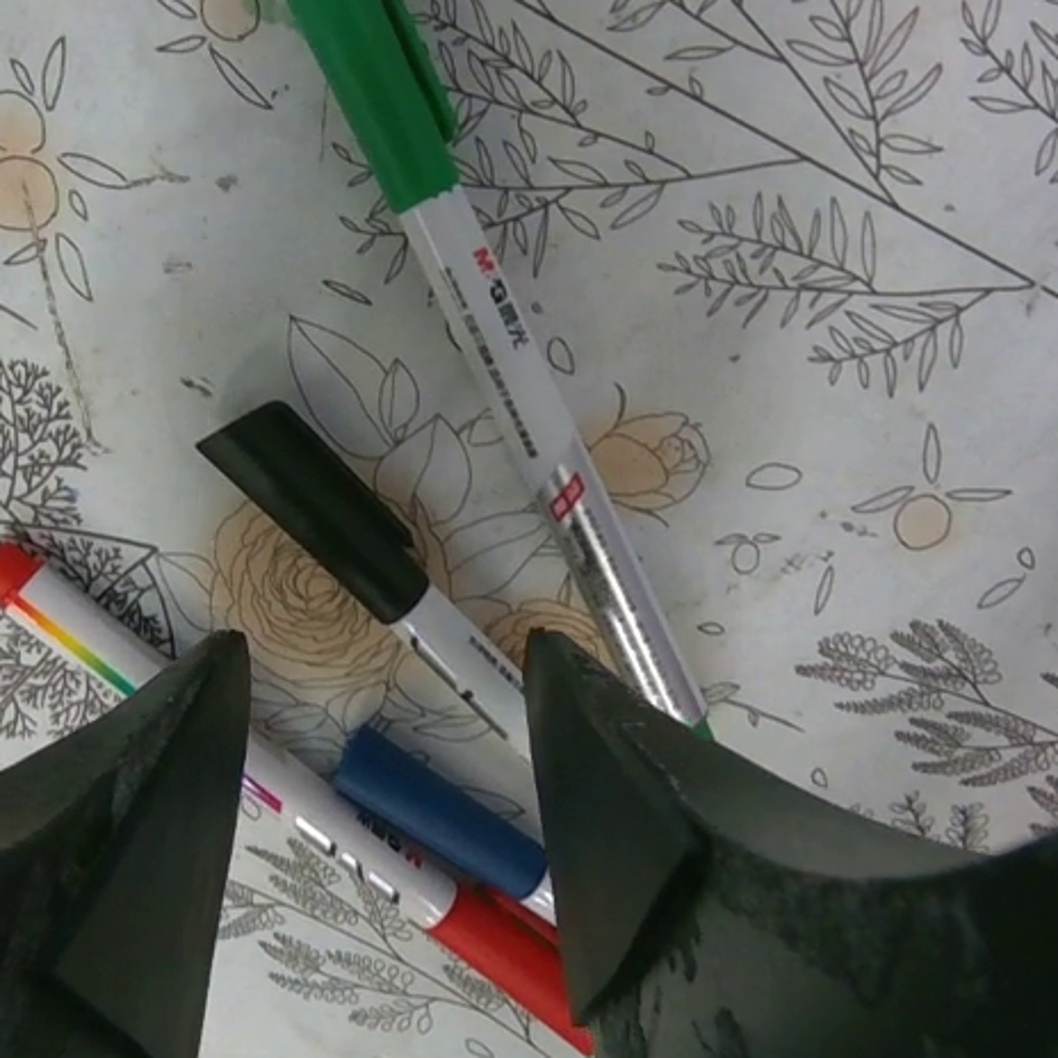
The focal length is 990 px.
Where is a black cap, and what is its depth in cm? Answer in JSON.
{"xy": [283, 466], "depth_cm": 15.0}
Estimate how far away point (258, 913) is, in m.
0.189
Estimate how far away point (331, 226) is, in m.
0.148
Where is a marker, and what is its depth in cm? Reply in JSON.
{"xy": [391, 64], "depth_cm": 13.2}
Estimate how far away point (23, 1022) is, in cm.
6.2
